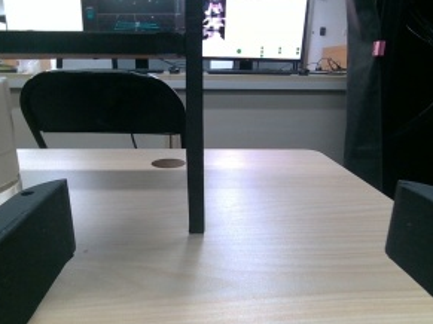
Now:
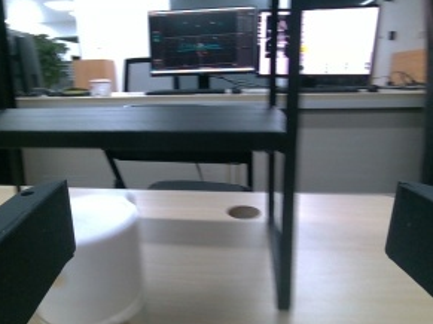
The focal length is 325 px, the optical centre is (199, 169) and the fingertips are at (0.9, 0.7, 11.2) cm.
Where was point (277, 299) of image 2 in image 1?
[191, 223]
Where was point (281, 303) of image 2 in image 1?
[193, 229]
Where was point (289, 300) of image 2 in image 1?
[202, 226]
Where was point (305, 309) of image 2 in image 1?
[218, 232]
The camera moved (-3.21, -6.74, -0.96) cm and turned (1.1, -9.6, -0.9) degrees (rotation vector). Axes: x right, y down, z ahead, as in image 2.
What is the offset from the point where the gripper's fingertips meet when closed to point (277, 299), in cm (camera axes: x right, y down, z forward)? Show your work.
In image 1: (191, 223)
Lens distortion: small
Without the rotation = (191, 223) rotated by (-1.1, 9.6, 0.9) degrees = (245, 230)
Shift in y = 230 − 299 = -69 px
Pixels from centre = 230 − 169 = 61 px
Depth = (focal length × move down − pixels from centre × move ahead) / shift = (325 × (-6.74) − 61 × (-0.96)) / (-69) = (-2190.5 − (-58.56)) / (-69) = -2131.94 / (-69) = 30.9 cm
Right of the camera = (x − centre x) × depth / focal length = (277 − 199) × 30.9 / 325 = 7.4 cm
Down from the camera = (y − centre y) × depth / focal length = (299 − 169) × 30.9 / 325 = 12.4 cm
Offset = (right, down, depth) − fingertips = (7.4, 12.4, 30.9) − (0.9, 0.7, 11.2) = (6.5, 11.7, 19.7) cm
If I closed now, would that point be between the fingertips? no
